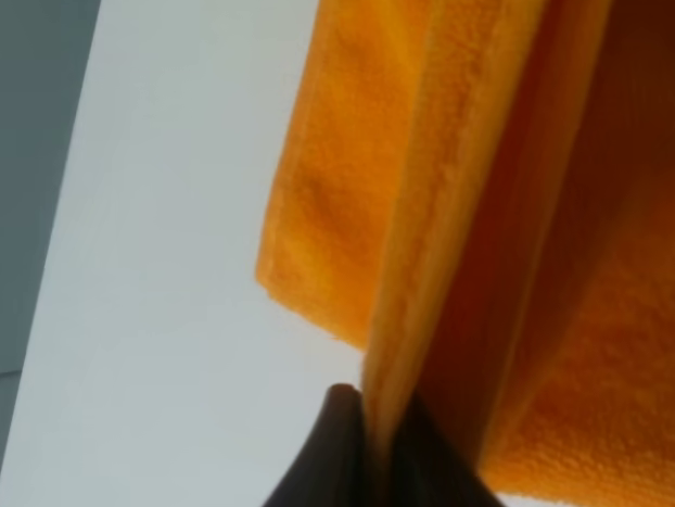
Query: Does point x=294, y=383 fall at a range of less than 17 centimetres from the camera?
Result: No
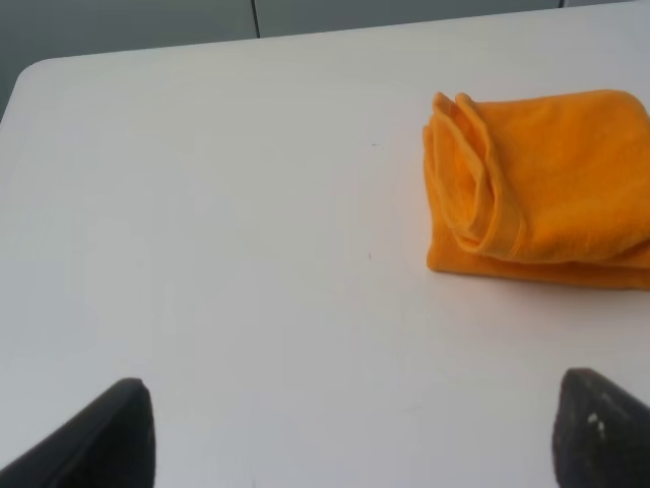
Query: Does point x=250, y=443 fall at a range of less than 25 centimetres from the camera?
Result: No
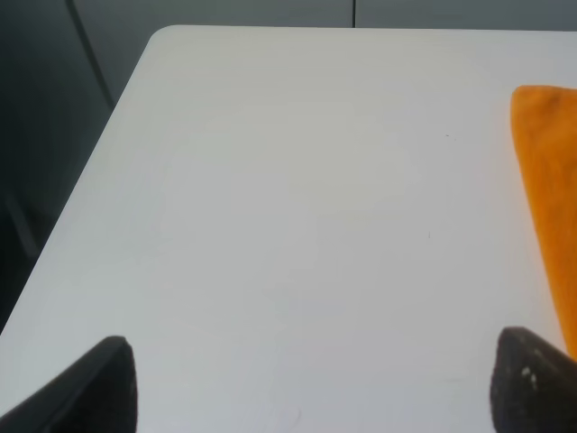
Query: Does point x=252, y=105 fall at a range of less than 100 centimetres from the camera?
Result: Yes
